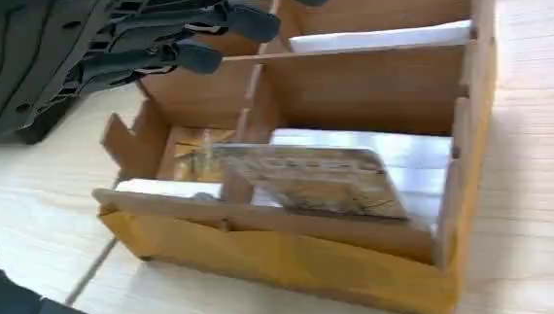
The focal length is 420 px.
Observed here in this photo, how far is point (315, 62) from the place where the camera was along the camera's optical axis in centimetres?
21.1

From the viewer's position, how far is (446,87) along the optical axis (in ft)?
0.626

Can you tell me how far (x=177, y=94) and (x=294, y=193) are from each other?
144mm

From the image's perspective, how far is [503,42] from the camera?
33.8 centimetres

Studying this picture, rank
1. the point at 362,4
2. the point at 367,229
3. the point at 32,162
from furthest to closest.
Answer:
the point at 32,162 > the point at 362,4 > the point at 367,229

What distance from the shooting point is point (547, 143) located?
0.249 meters

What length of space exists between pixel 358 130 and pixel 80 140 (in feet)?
1.227

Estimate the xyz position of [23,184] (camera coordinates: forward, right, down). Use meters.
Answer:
(0.460, -0.281, 0.030)

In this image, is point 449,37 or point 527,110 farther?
point 527,110

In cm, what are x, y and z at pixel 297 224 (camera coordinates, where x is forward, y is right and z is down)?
(18.0, 0.9, 2.9)

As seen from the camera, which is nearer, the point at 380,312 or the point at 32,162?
the point at 380,312

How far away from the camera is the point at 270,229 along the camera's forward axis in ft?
0.633

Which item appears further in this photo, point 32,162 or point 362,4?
point 32,162

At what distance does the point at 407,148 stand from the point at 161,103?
0.169 metres

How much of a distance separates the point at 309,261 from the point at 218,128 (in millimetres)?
121

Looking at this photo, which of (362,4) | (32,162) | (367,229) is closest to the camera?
(367,229)

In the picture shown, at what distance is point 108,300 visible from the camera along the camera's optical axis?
10.74 inches

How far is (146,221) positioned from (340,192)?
140mm

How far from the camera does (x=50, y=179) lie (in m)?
0.443

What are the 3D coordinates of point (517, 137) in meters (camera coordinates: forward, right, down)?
(0.260, 0.145, -0.011)

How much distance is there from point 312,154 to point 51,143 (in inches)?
19.16

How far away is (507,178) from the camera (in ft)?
0.787

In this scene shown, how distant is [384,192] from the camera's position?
0.136 m
